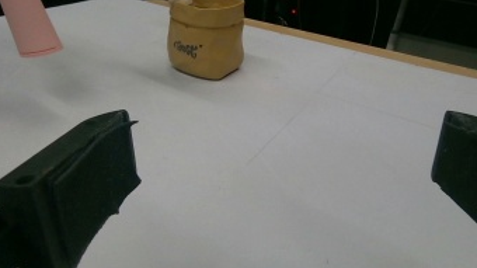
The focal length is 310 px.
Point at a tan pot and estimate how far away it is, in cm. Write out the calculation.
Position in the image: (205, 48)
Opposite edges: (169, 35), (242, 35)
Span in pixels = 242 − 169 = 73 px
Physical span ≈ 7.7 cm
Depth = focal length × physical span ÷ span in pixels = 310 × 7.7 ÷ 73 = 32.7 cm
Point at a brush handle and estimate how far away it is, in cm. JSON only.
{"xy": [38, 42], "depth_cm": 24.0}
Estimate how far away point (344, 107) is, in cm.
29.5
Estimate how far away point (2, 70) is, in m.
0.321
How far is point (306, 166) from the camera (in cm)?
22.1
